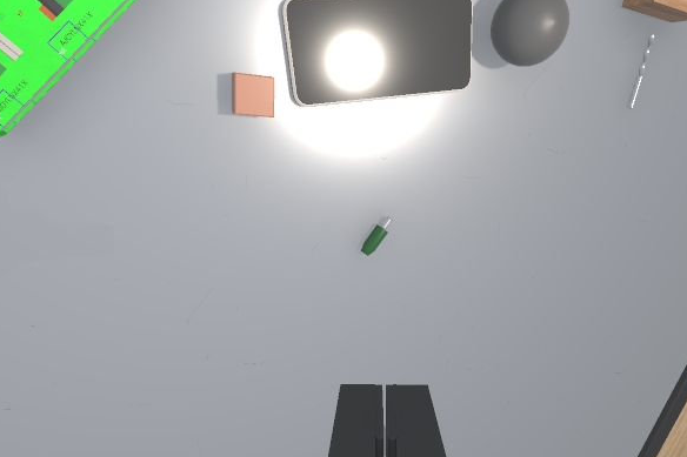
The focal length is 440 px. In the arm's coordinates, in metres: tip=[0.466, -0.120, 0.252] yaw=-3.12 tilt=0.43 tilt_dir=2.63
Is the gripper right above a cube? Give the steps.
Cube: pixel (253, 94)
Spot straight below the gripper: (256, 194)
Offset right in the picture ≈ 0.003 m
Offset up in the picture ≈ 0.072 m
Picture right, in the arm's axes = (cos(yaw), sin(yaw)) = (cos(-3.12), sin(-3.12)) = (-1.000, -0.022)
Picture up, in the arm's axes = (-sin(yaw), cos(yaw)) = (0.022, -1.000)
Move = offset right · picture right + offset up · picture up = 0.003 · (-1.000, -0.022) + 0.072 · (0.022, -1.000) = (-0.001, -0.072) m
New position = tip + move = (0.466, -0.120) + (-0.001, -0.072) = (0.465, -0.192) m
Length of the move = √((-0.001)² + (-0.072)²) = 0.072 m
Lined up (within 0.02 m)? 0.072 ≥ 0.02, so no
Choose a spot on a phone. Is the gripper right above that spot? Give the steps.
Phone: pixel (377, 46)
Spot straight below the gripper: (256, 194)
Offset right in the picture ≈ 0.096 m
Offset up in the picture ≈ 0.104 m
Picture right, in the arm's axes = (cos(yaw), sin(yaw)) = (cos(-3.12), sin(-3.12)) = (-1.000, -0.022)
Picture up, in the arm's axes = (-sin(yaw), cos(yaw)) = (0.022, -1.000)
Move = offset right · picture right + offset up · picture up = 0.096 · (-1.000, -0.022) + 0.104 · (0.022, -1.000) = (-0.094, -0.106) m
New position = tip + move = (0.466, -0.120) + (-0.094, -0.106) = (0.372, -0.226) m
Length of the move = √((-0.094)² + (-0.106)²) = 0.142 m
Lined up (within 0.02 m)? 0.142 ≥ 0.02, so no
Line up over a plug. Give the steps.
Plug: pixel (375, 237)
Spot straight below the gripper: (256, 194)
Offset right in the picture ≈ 0.095 m
Offset up in the picture ≈ -0.044 m
Picture right, in the arm's axes = (cos(yaw), sin(yaw)) = (cos(-3.12), sin(-3.12)) = (-1.000, -0.022)
Picture up, in the arm's axes = (-sin(yaw), cos(yaw)) = (0.022, -1.000)
Move = offset right · picture right + offset up · picture up = 0.095 · (-1.000, -0.022) + (-0.044) · (0.022, -1.000) = (-0.096, 0.042) m
New position = tip + move = (0.466, -0.120) + (-0.096, 0.042) = (0.370, -0.078) m
Length of the move = √((-0.096)² + 0.042²) = 0.105 m
Lined up before the move (within 0.02 m)? 0.105 ≥ 0.02, so no
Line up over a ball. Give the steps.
Ball: pixel (529, 24)
Spot straight below the gripper: (256, 194)
Offset right in the picture ≈ 0.197 m
Offset up in the picture ≈ 0.118 m
Picture right, in the arm's axes = (cos(yaw), sin(yaw)) = (cos(-3.12), sin(-3.12)) = (-1.000, -0.022)
Picture up, in the arm's axes = (-sin(yaw), cos(yaw)) = (0.022, -1.000)
Move = offset right · picture right + offset up · picture up = 0.197 · (-1.000, -0.022) + 0.118 · (0.022, -1.000) = (-0.194, -0.122) m
New position = tip + move = (0.466, -0.120) + (-0.194, -0.122) = (0.272, -0.242) m
Length of the move = √((-0.194)² + (-0.122)²) = 0.229 m
Lined up before the move (within 0.02 m)? 0.229 ≥ 0.02, so no
